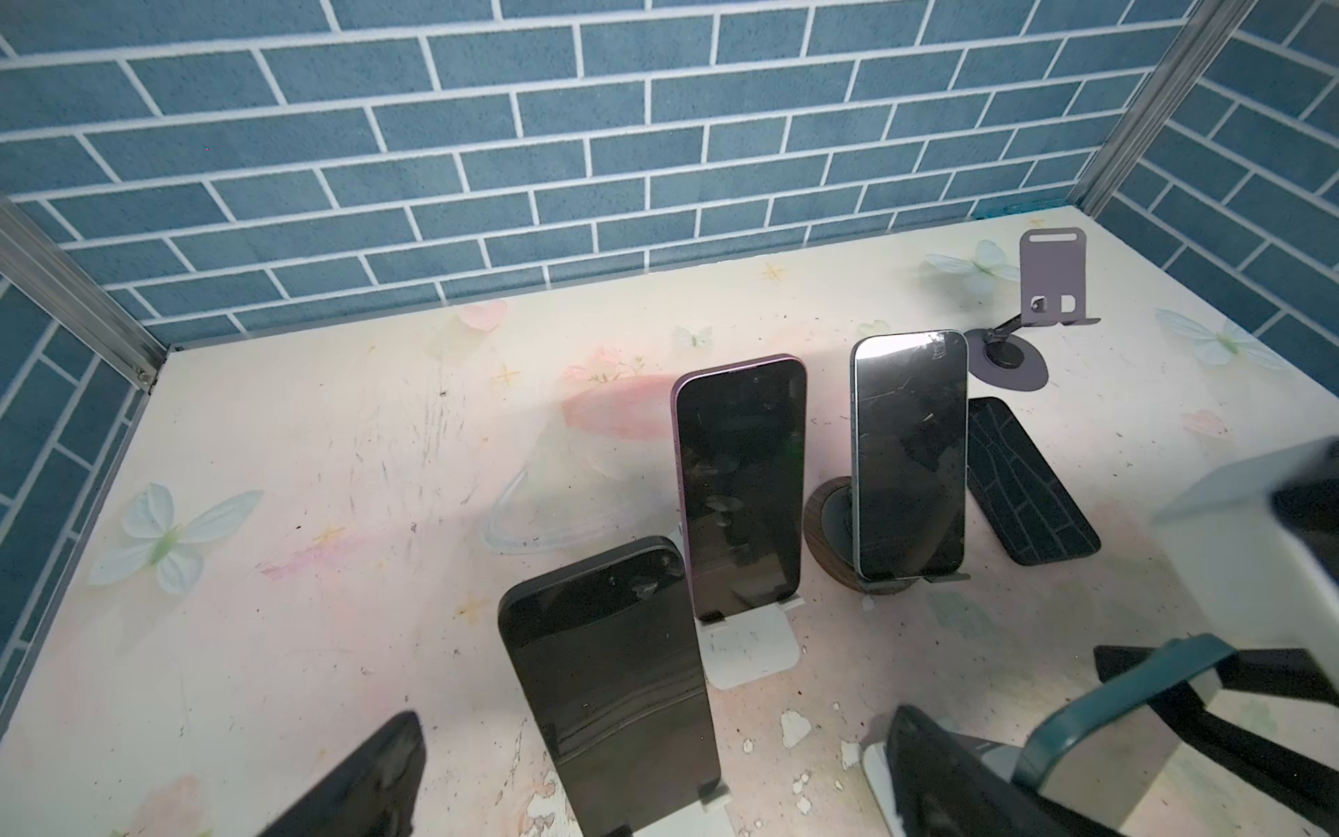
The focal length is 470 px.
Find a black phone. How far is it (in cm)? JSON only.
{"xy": [597, 629], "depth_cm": 17.8}
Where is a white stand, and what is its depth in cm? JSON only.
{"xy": [750, 646], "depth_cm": 31.4}
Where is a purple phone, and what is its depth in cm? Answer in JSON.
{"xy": [736, 408], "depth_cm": 23.4}
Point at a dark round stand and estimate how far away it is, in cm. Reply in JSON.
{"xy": [825, 518], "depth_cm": 35.9}
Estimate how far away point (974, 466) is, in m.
0.394
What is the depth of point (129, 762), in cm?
28.5
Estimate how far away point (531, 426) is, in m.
0.422
